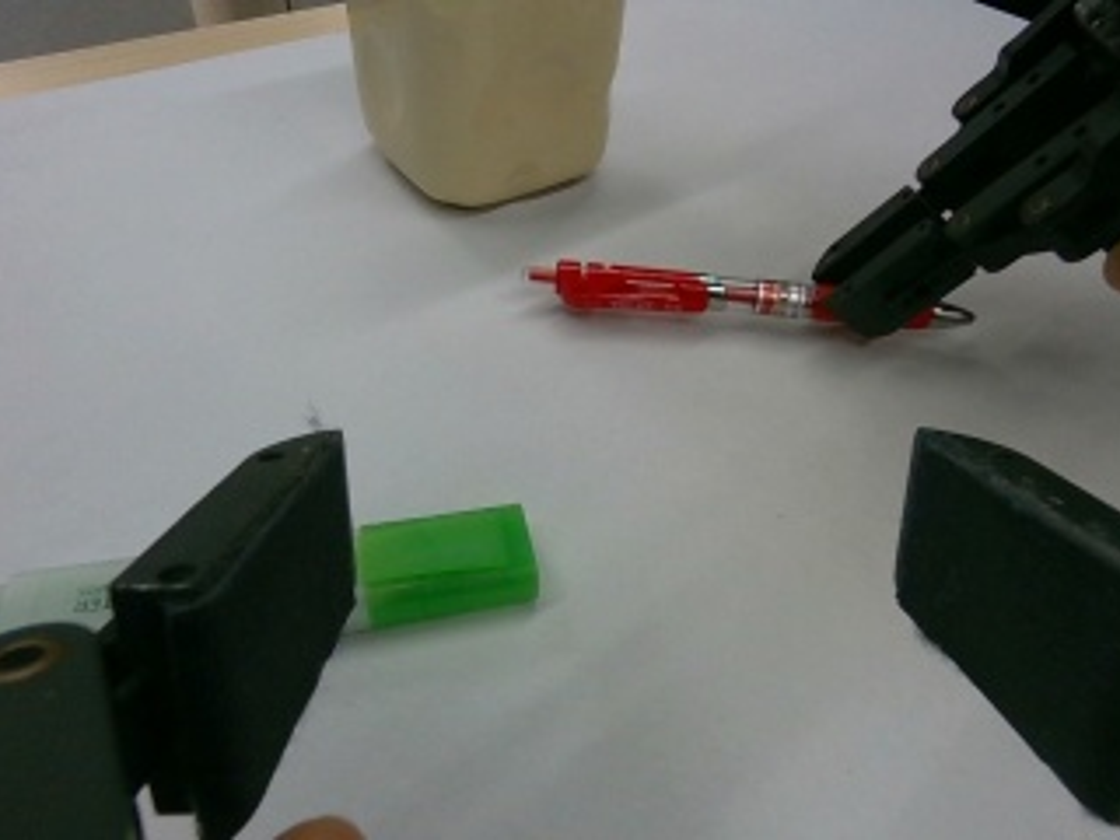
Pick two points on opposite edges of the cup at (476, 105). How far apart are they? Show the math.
Real span ≈ 9.5 cm
Endpoints: (362, 105), (607, 105)
Span in pixels = 607 - 362 = 245 px
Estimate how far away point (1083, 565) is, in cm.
7.0
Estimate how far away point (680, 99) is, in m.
0.38
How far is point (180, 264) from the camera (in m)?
0.27
